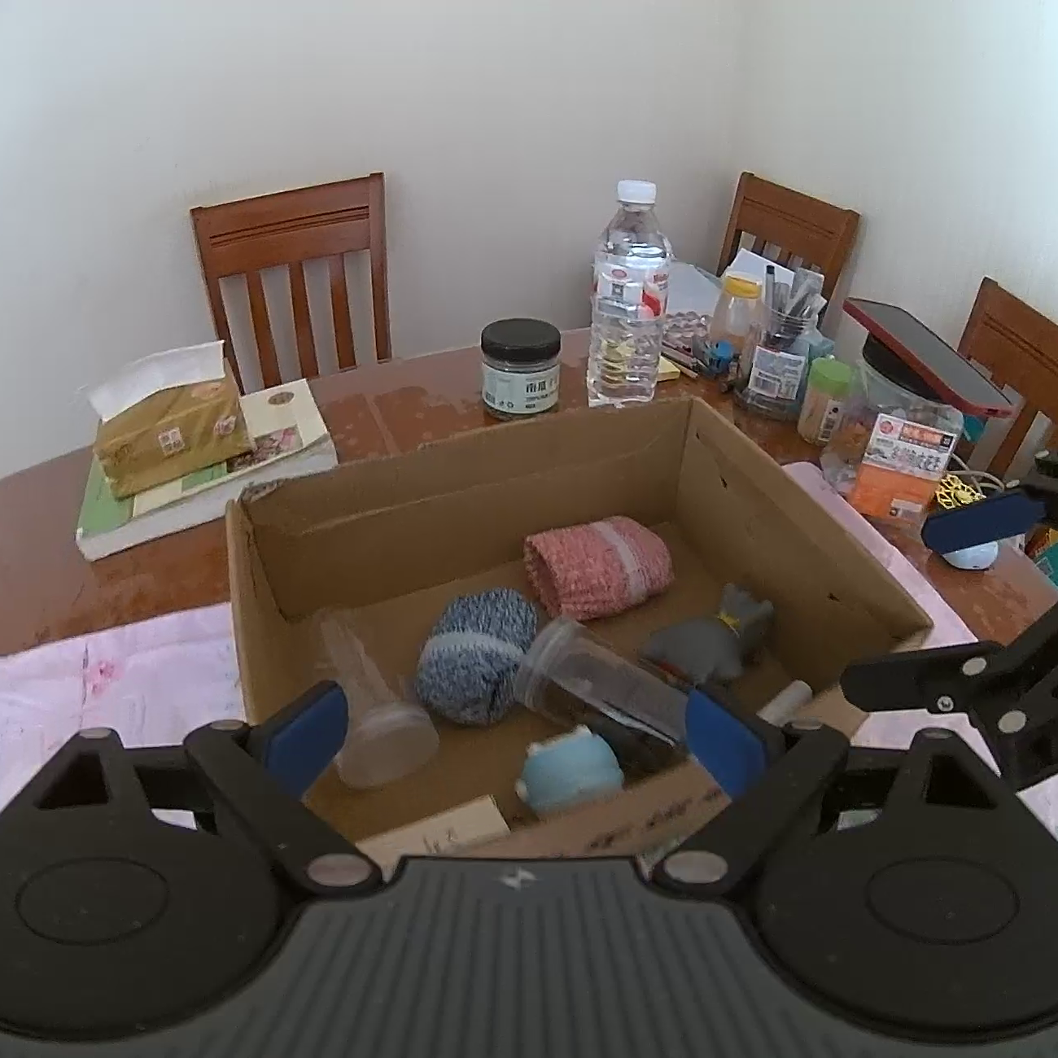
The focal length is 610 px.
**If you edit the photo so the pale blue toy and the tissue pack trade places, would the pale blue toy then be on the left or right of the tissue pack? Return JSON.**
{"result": "left"}

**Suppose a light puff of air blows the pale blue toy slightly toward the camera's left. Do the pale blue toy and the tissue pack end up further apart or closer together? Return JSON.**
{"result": "closer together"}

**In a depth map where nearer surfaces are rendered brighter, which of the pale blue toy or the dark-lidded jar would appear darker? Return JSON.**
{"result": "the dark-lidded jar"}

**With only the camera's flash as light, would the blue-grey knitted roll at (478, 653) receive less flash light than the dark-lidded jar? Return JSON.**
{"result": "no"}

